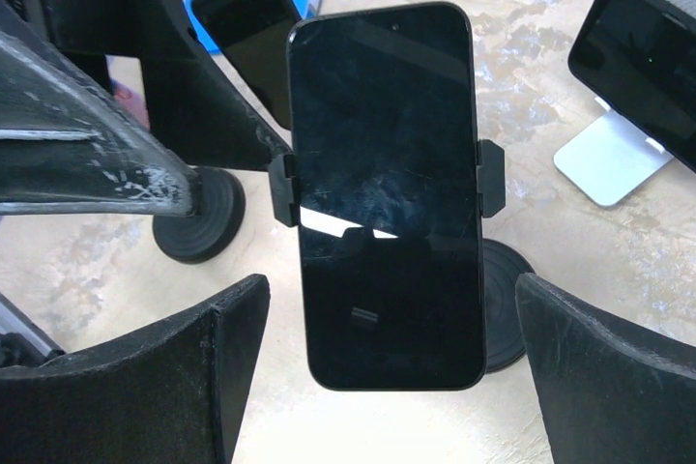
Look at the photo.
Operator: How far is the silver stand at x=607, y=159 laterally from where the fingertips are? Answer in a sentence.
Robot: In the left-right direction, the silver stand is displaced from the claw by 179 mm to the right.
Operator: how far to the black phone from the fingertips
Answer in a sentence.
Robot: Distance from the claw tips to the black phone is estimated at 34 mm.
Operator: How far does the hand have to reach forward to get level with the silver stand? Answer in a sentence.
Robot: The remaining forward travel before the fingers are even with the silver stand is 189 mm.
